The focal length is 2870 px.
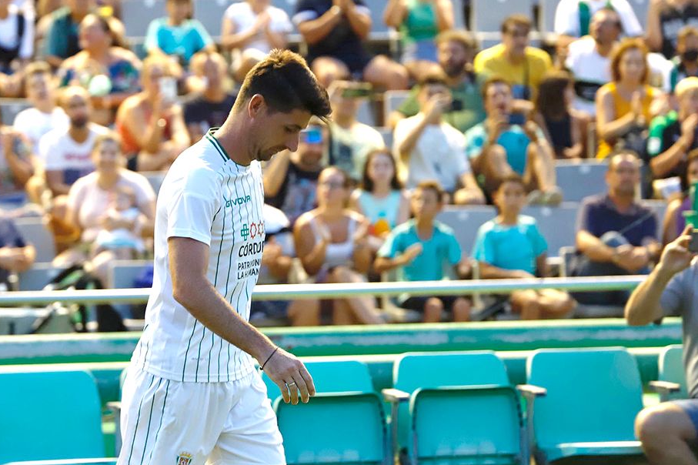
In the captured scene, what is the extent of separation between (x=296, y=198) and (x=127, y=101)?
2.03 m

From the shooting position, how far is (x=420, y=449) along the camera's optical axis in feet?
40.4

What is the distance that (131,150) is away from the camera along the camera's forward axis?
18.7 meters

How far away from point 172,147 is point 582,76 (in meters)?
4.27

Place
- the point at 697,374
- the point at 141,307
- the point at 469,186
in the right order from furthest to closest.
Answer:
the point at 469,186
the point at 141,307
the point at 697,374

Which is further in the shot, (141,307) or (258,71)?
(141,307)

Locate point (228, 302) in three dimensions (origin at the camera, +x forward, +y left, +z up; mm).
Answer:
(8058, 337, -196)

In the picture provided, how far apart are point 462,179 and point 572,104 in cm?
233

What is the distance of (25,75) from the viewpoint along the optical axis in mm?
20128

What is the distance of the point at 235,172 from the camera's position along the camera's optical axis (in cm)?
798

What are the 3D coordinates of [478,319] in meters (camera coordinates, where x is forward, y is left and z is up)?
(15.49, -0.70, -0.47)

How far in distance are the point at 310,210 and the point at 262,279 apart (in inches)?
45.3

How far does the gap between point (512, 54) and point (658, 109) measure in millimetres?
1613

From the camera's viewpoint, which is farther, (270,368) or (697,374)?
(697,374)

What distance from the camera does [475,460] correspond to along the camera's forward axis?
1233 cm

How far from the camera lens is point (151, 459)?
8075mm

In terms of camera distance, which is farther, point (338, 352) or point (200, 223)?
point (338, 352)

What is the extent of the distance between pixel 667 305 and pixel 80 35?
8593 millimetres

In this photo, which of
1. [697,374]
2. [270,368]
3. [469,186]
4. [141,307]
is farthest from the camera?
[469,186]

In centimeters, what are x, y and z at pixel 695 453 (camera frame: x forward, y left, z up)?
(1242, -150, -96)

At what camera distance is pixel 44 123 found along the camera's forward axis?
738 inches

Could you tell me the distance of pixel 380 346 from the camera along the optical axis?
13678mm

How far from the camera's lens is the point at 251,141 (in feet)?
26.1
